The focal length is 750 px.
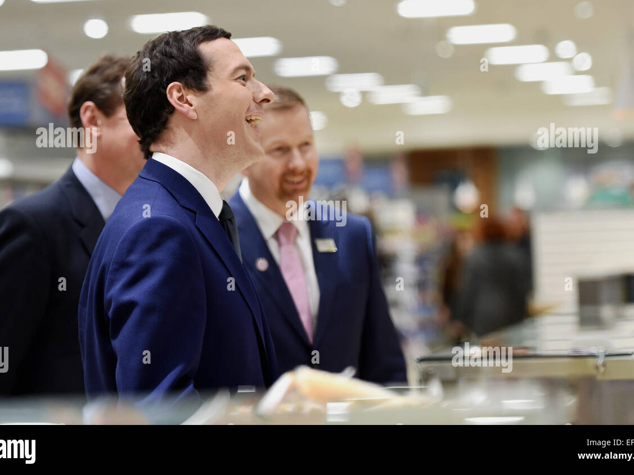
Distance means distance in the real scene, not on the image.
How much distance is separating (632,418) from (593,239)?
721 centimetres

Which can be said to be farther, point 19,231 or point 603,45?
point 603,45

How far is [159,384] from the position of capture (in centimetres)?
114

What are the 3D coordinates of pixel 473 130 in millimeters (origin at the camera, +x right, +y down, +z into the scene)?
(2992, -2045, 14394)

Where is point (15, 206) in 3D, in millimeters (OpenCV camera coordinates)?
(-628, -64, 1565)

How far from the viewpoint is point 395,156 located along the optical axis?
49.6ft

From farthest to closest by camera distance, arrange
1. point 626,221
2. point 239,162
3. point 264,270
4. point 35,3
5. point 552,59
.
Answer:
1. point 552,59
2. point 626,221
3. point 35,3
4. point 264,270
5. point 239,162

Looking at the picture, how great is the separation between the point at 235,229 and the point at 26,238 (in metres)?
0.45

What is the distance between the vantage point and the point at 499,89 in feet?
39.1

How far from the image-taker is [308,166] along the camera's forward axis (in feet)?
6.14

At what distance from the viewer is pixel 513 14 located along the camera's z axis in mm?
7760

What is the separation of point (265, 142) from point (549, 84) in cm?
1066

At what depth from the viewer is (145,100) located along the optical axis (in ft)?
4.31

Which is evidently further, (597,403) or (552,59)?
(552,59)

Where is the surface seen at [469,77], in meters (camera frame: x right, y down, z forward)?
(2.21, -2.31, 10.89)

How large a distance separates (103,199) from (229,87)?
46 centimetres

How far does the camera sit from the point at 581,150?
1520 centimetres

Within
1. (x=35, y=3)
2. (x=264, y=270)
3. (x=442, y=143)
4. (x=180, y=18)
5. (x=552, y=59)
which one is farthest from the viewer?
(x=442, y=143)

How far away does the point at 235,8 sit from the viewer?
4.77 meters

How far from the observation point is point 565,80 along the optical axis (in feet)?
37.3

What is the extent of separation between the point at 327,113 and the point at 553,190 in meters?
5.33

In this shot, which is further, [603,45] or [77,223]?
[603,45]

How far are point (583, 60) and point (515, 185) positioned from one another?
228 inches
